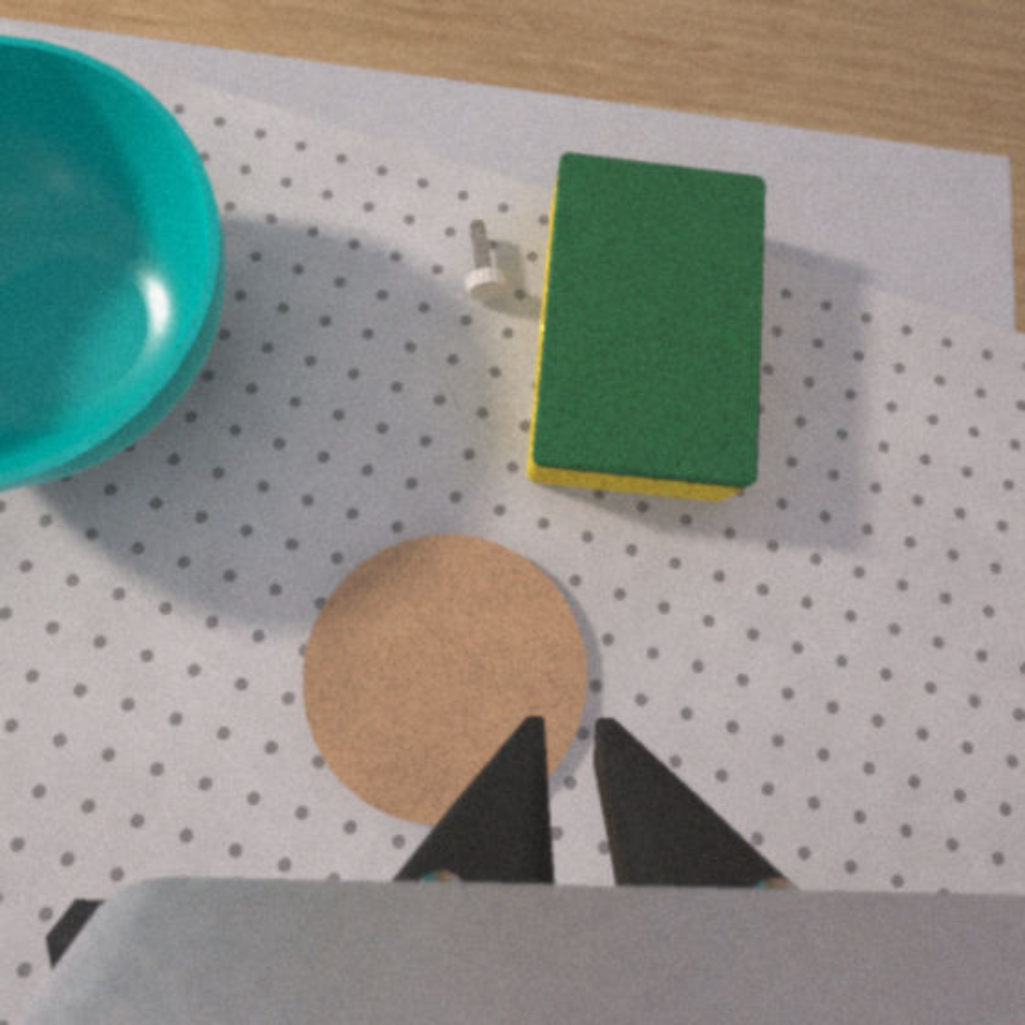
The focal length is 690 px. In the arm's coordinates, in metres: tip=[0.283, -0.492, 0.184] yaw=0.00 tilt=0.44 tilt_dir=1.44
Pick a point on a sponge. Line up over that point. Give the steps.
Sponge: at (650, 330)
Going straight down, the gripper lands at: (522, 691)
Offset right in the image ≈ 0.040 m
Offset up in the image ≈ 0.120 m
Image right, in the arm's axes = (cos(yaw), sin(yaw)) = (cos(0.00), sin(0.00)) = (1.000, 0.000)
Image up, in the arm's axes = (-sin(yaw), cos(yaw)) = (0.000, 1.000)
Move = offset right · image right + offset up · image up = 0.040 · (1.000, 0.000) + 0.120 · (0.000, 1.000) = (0.040, 0.120) m
New position = tip + move = (0.283, -0.492) + (0.040, 0.120) = (0.323, -0.372) m
Distance to move = √(0.040² + 0.120²) = 0.126 m
Lined up already (within 0.02 m)? 0.126 ≥ 0.02, so no
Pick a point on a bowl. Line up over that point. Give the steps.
Bowl: at (96, 262)
Going straight down, the gripper lands at: (522, 691)
Offset right in the image ≈ -0.158 m
Offset up in the image ≈ 0.150 m
Image right, in the arm's axes = (cos(yaw), sin(yaw)) = (cos(0.00), sin(0.00)) = (1.000, 0.000)
Image up, in the arm's axes = (-sin(yaw), cos(yaw)) = (0.000, 1.000)
Move = offset right · image right + offset up · image up = -0.158 · (1.000, 0.000) + 0.150 · (0.000, 1.000) = (-0.158, 0.150) m
New position = tip + move = (0.283, -0.492) + (-0.158, 0.150) = (0.125, -0.342) m
Distance to move = √((-0.158)² + 0.150²) = 0.218 m
Lined up already (within 0.02 m)? 0.218 ≥ 0.02, so no
